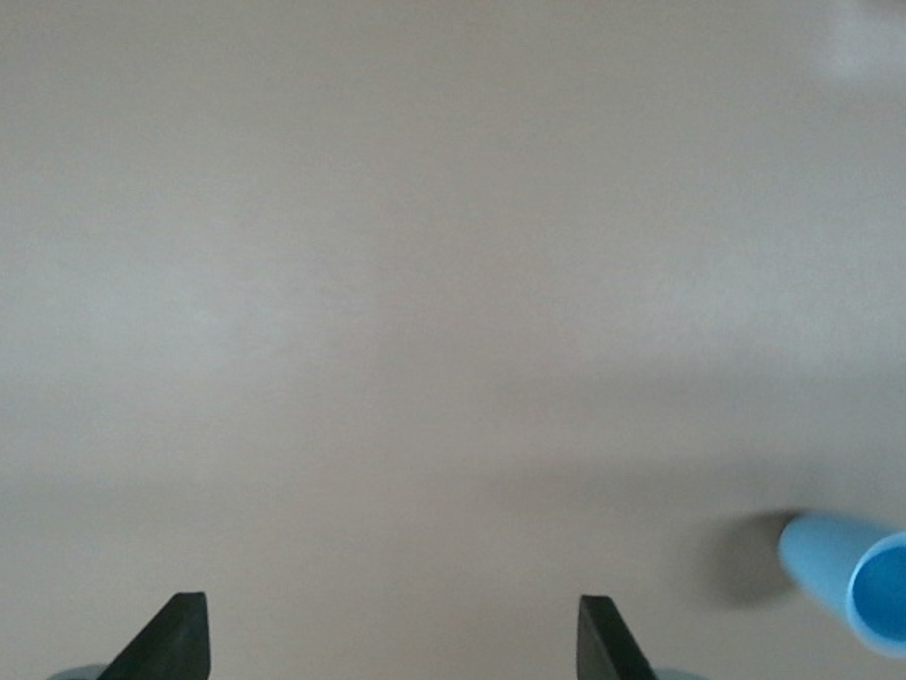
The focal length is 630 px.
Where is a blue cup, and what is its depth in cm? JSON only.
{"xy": [877, 575], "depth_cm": 47.2}
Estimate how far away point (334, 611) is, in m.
0.51
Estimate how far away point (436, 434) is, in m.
0.49
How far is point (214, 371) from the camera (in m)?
0.49
